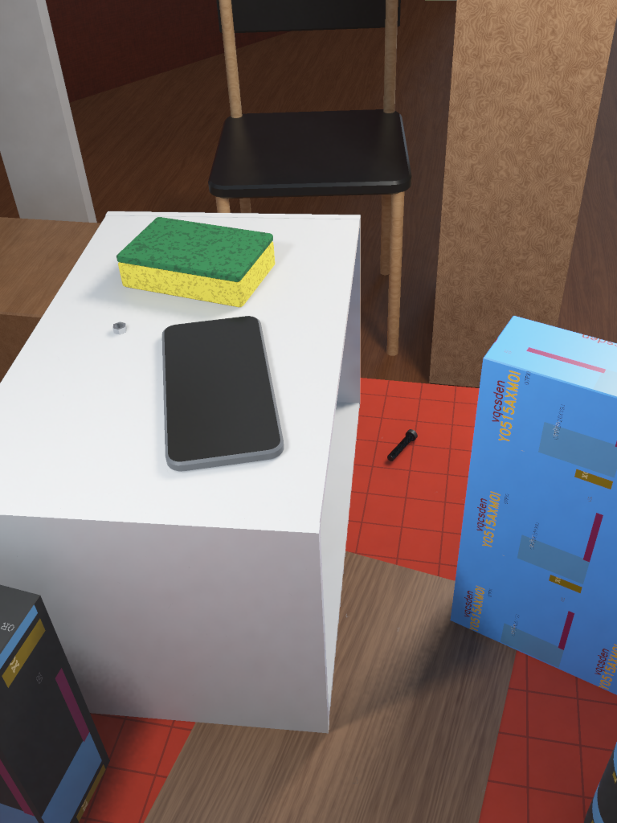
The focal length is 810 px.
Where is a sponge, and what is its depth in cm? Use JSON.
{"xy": [197, 261], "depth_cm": 65.3}
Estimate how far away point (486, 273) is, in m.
1.700
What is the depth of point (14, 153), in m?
2.019
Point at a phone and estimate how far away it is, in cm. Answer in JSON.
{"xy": [218, 395], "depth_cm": 55.8}
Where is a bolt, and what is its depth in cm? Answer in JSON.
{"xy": [402, 444], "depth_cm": 85.1}
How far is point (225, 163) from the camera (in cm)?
181.1
